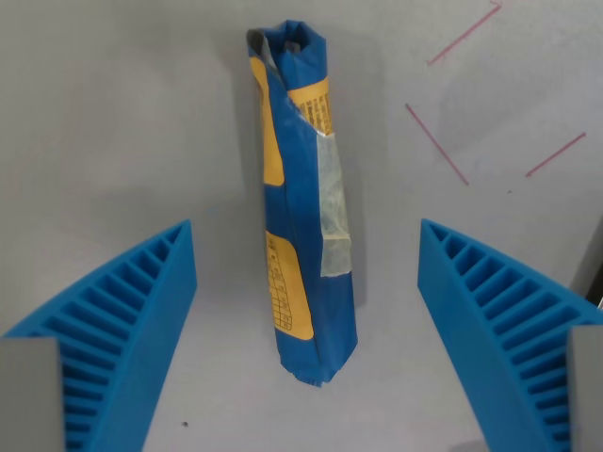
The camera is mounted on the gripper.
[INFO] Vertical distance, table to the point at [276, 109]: 33 mm
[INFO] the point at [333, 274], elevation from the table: 33 mm
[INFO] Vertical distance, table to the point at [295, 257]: 30 mm
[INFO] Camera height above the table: 234 mm
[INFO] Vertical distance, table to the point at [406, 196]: 0 mm
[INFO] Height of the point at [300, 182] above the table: 34 mm
